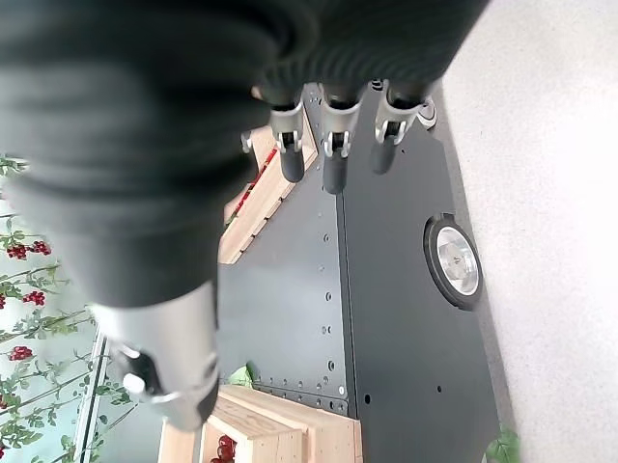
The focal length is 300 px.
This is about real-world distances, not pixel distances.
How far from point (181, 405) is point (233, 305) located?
56.2 cm

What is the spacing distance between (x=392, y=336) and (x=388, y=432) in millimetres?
114

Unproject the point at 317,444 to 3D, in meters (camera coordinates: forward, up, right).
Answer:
(0.260, -0.168, 0.019)

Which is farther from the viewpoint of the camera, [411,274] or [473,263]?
[473,263]

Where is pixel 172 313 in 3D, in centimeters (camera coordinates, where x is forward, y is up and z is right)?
(6.3, -1.4, -2.5)

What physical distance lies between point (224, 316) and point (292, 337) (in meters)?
0.27

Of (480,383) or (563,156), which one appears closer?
(480,383)

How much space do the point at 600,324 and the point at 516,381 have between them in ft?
0.63

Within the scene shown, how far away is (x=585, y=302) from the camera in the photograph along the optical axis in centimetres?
57.8

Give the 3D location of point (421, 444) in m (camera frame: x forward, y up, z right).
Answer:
(0.410, -0.264, 0.169)

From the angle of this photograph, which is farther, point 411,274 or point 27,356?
point 27,356

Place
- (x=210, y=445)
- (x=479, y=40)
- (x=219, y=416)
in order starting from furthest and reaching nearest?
(x=479, y=40) > (x=210, y=445) > (x=219, y=416)

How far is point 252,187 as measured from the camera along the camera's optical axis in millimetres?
521

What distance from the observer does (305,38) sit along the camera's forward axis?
0.210 ft

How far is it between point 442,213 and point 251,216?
16.47 inches

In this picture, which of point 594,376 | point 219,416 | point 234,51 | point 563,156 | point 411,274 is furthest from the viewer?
point 563,156

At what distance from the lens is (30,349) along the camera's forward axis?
0.91m

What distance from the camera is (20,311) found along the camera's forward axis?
91.6 cm

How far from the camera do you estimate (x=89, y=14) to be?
0.128ft

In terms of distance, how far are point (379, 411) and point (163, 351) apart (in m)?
0.35

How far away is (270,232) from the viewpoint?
1.847 ft

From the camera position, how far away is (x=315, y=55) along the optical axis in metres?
0.07

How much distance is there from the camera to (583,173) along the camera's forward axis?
614 millimetres
